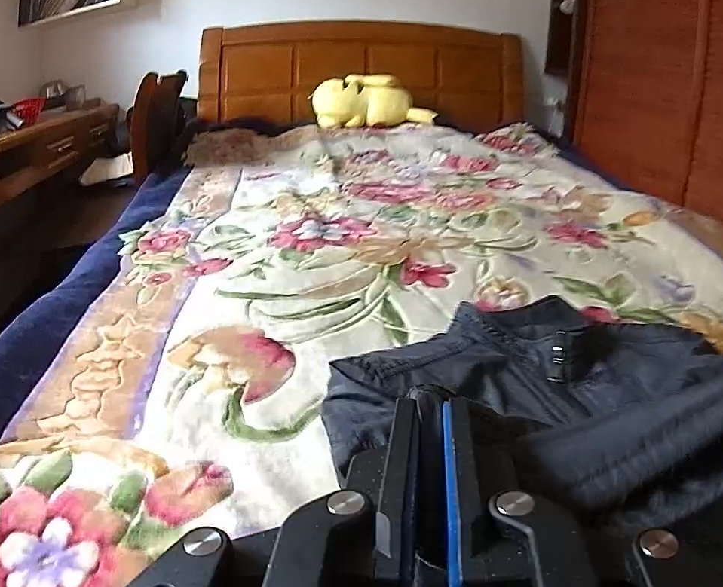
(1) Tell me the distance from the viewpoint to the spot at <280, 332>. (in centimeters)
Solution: 56.0
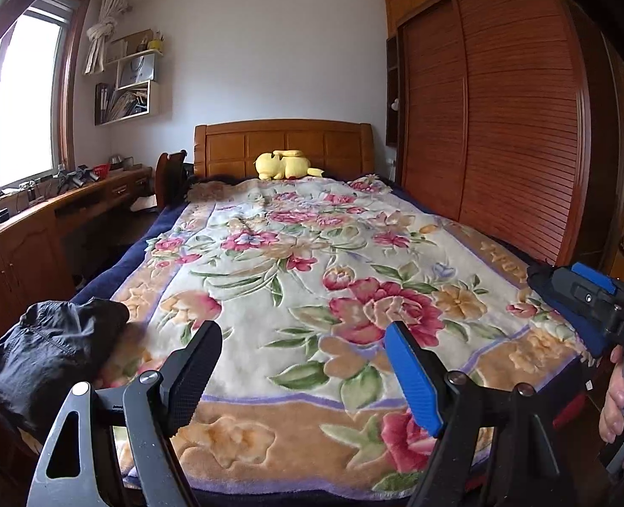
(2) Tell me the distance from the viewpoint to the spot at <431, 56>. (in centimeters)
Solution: 112.0
